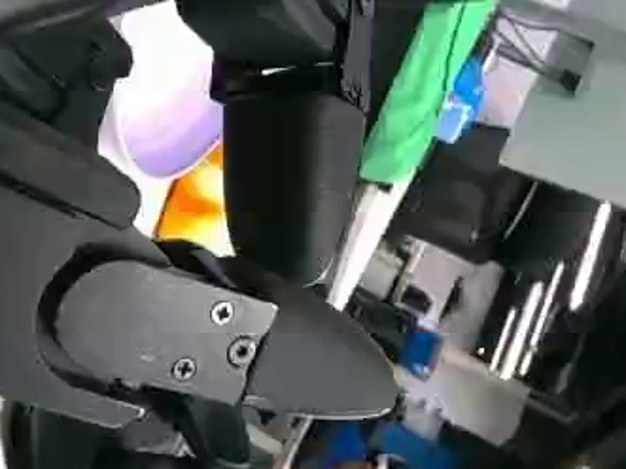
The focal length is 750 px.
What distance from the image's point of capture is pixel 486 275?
5827mm

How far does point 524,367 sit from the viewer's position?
542.8 cm

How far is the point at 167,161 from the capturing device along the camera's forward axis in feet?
1.272

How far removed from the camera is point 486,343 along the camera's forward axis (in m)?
5.669

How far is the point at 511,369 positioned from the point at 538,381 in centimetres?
18.9

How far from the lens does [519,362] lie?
543.5 cm

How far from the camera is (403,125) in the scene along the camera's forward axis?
88.5cm

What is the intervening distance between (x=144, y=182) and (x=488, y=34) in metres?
1.265

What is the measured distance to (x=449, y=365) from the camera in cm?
563.3

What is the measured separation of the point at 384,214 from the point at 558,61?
1.392ft

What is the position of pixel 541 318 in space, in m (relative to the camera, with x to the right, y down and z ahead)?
(1.576, 0.573, 5.353)

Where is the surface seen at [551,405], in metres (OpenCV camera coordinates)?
(1.570, 1.125, 5.175)

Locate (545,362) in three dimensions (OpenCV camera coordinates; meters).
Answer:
(1.614, 0.881, 5.422)

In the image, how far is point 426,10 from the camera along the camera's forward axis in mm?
750

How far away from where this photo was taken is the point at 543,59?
1398 millimetres
